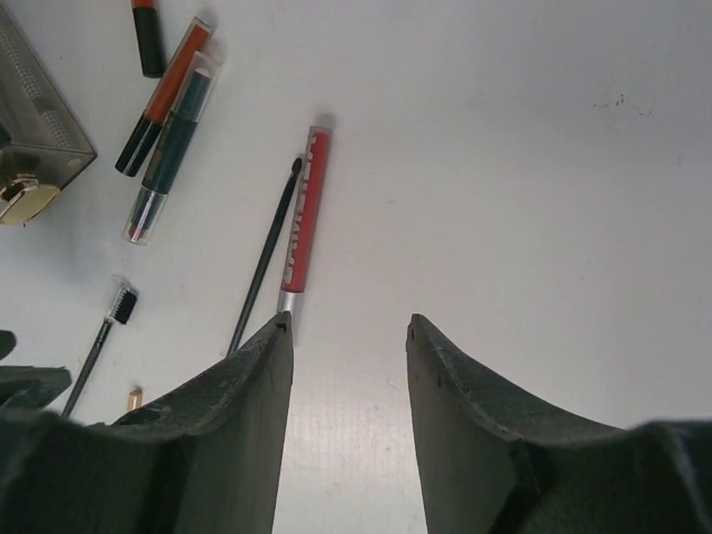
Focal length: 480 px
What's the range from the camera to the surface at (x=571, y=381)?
24.7 centimetres

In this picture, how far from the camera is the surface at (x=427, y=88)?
25.1 centimetres

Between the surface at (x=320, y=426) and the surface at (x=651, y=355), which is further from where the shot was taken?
the surface at (x=320, y=426)

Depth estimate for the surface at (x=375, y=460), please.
28.1 centimetres

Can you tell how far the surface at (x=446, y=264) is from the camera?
25.9 centimetres

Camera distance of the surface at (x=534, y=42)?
23.5 centimetres

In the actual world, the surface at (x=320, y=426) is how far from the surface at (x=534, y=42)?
24.0 centimetres

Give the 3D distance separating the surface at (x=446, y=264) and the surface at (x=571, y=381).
8.8 centimetres

